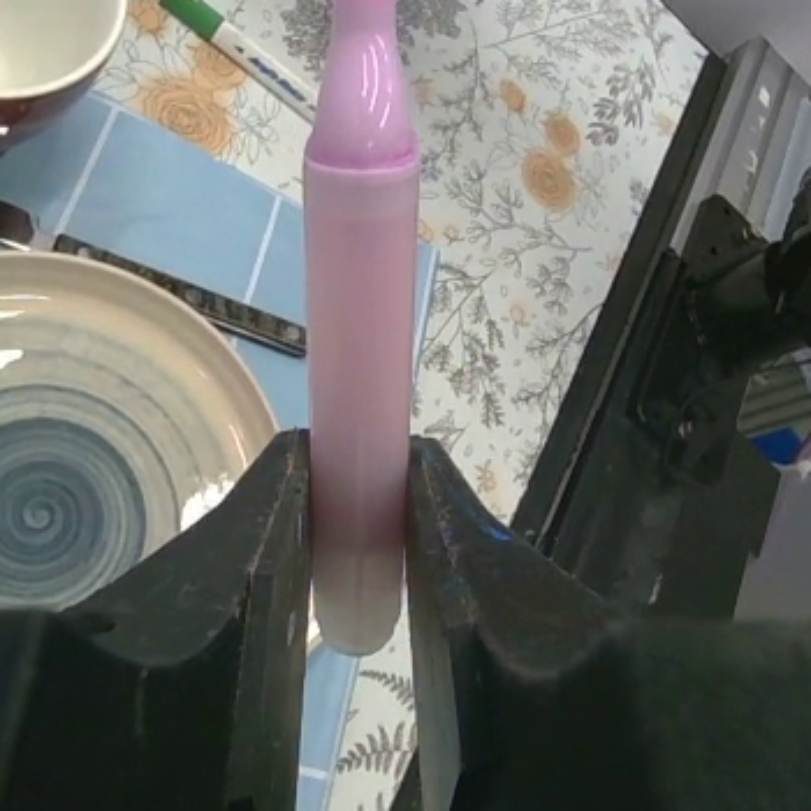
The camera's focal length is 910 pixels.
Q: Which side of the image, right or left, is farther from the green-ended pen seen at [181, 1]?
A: right
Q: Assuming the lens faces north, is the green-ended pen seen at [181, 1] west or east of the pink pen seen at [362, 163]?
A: west
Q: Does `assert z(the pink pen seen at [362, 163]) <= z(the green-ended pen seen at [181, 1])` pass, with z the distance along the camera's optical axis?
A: yes
